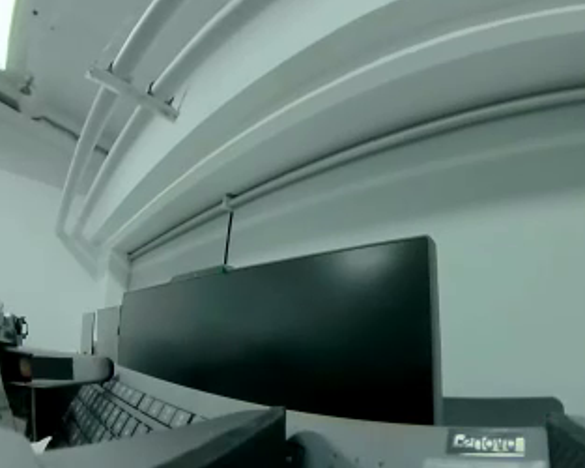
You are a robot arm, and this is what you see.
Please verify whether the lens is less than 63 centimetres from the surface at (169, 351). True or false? true
